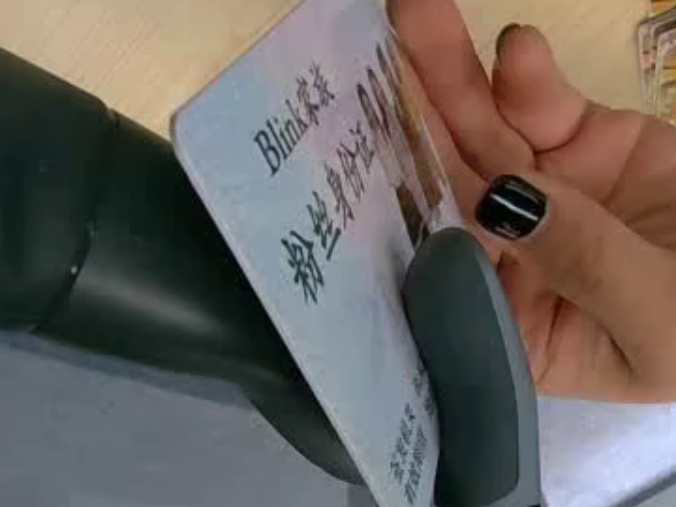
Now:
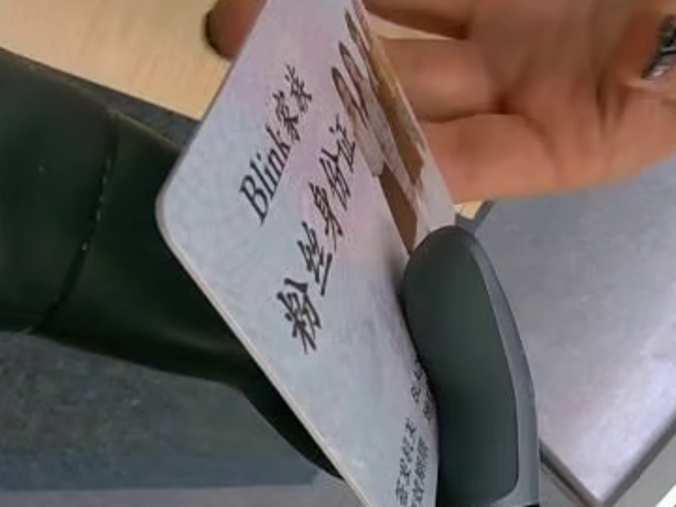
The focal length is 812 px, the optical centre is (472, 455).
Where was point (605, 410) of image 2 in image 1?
[618, 441]
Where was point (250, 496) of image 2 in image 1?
[247, 421]
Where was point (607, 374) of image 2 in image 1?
[631, 411]
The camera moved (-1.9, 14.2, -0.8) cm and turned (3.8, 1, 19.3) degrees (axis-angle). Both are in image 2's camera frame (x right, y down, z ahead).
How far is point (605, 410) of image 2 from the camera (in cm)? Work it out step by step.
Match in image 1: (618, 441)
Lens distortion: small
With the camera's turn undone = (618, 441) rotated by (-3.8, -1, -19.3) degrees = (600, 449)
Shift in y = 449 - 410 = 39 px
Pixels from centre = 449 - 455 = -6 px
Depth = (focal length × move down - pixels from centre × move ahead) / shift = (812 × 14.2 - (-6) × (-0.8)) / 39 = (11530.4 - 4.8) / 39 = 11525.6 / 39 = 295.5 cm
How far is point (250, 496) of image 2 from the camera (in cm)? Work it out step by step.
Match in image 1: (247, 421)
Lens distortion: small
With the camera's turn undone = (247, 421) rotated by (-3.8, -1, -19.3) degrees = (242, 553)
Shift in y = 553 - 496 = 57 px
Pixels from centre = 553 - 455 = 98 px
Depth = (focal length × move down - pixels from centre × move ahead) / shift = (812 × 14.2 - 98 × (-0.8)) / 57 = (11530.4 - (-78.4)) / 57 = 11608.8 / 57 = 203.7 cm
